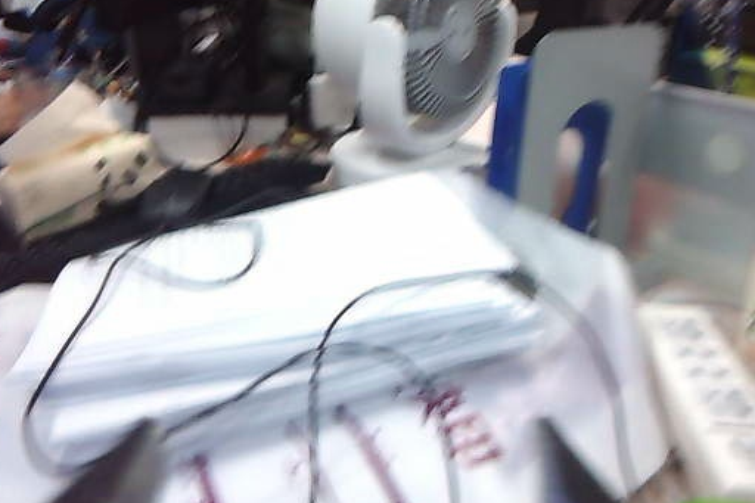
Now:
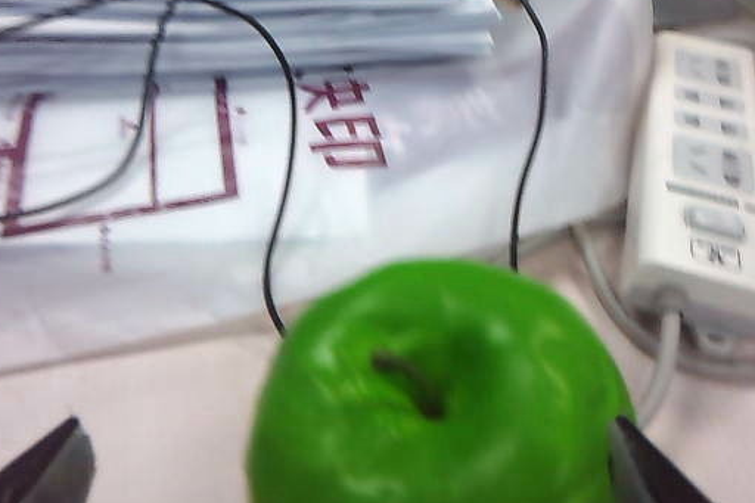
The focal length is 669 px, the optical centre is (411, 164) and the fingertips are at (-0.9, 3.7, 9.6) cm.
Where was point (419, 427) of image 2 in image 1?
out of view
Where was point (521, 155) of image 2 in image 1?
[606, 424]
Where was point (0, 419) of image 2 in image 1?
out of view
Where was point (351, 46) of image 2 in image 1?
[441, 359]
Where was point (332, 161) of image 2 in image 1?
[469, 461]
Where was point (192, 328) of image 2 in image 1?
out of view
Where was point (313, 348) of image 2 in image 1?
out of view
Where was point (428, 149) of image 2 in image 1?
[530, 433]
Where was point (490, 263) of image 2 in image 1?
out of view
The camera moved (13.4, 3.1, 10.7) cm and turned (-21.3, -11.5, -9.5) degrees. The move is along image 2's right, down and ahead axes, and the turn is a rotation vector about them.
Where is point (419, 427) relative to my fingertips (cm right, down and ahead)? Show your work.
Same point in image 1: out of view, so can't triangulate
Estimated depth ≈ 12.1 cm
Right of the camera = (x - centre x) · depth / focal length = (419 - 411) · 12.1 / 669 = 0.1 cm
Down from the camera = (y - centre y) · depth / focal length = (427 - 164) · 12.1 / 669 = 4.8 cm
Offset = (right, down, depth) - fingertips = (0.1, 4.8, 12.1) - (-0.9, 3.7, 9.6) = (1.0, 1.1, 2.5) cm
Would closing now pinch that exact spot? no
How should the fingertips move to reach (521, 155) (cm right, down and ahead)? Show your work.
Same point in image 1: (606, 424)
Lens distortion: small
Corrected for the turn = (606, 424) rotated by (21.3, 11.5, 9.5) degrees = (714, 211)
Disparity in x = 714 - 521 = 193 px
Pixels from centre = 714 - 411 = 303 px
Depth = (focal length · move right - pixels from centre · move ahead) / disparity = (669 · 13.4 - 303 · 10.7) / 193 = (8964.6 - 3242.1) / 193 = 5722.5 / 193 = 29.7 cm
Right of the camera = (x - centre x) · depth / focal length = (521 - 411) · 29.7 / 669 = 4.9 cm
Down from the camera = (y - centre y) · depth / focal length = (155 - 164) · 29.7 / 669 = -0.4 cm
Offset = (right, down, depth) - fingertips = (4.9, -0.4, 29.7) - (-0.9, 3.7, 9.6) = (5.8, -4.1, 20.1) cm
Would closing now pinch that exact spot? no
